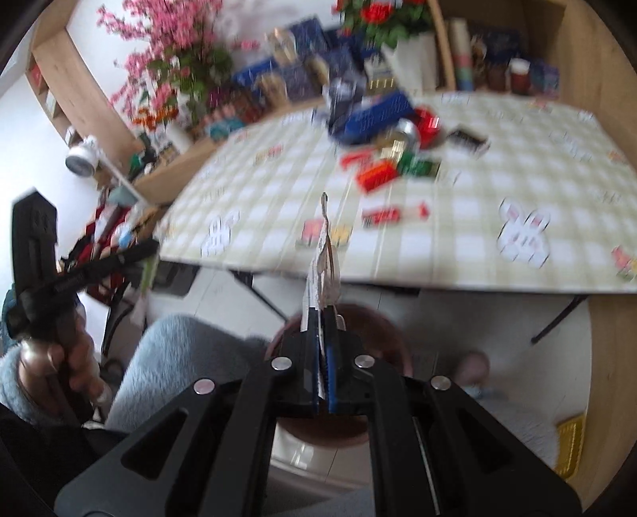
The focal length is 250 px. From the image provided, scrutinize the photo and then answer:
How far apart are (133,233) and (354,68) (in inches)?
49.05

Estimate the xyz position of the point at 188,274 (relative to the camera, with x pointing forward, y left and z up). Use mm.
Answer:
(1145, 674, -102)

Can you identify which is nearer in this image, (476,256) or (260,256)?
(476,256)

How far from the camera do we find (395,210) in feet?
0.985

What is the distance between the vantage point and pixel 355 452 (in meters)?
0.504

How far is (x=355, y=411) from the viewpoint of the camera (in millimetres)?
66

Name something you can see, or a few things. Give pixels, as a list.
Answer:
- paper slip [322,274]

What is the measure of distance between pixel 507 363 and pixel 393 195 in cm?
59.7

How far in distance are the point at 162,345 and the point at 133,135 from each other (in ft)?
6.783

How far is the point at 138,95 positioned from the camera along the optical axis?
0.720m

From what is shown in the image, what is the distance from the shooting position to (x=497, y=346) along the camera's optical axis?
0.528 m

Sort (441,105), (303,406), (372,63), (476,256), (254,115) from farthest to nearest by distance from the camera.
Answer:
(254,115)
(372,63)
(441,105)
(476,256)
(303,406)

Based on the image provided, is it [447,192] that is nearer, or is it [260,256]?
[447,192]

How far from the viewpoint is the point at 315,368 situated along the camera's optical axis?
0.262 ft

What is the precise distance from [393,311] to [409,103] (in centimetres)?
58.7

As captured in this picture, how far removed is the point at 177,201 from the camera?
0.624 metres

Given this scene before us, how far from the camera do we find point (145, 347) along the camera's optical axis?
297mm

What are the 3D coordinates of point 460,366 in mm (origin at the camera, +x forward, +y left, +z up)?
(512, -366, -288)
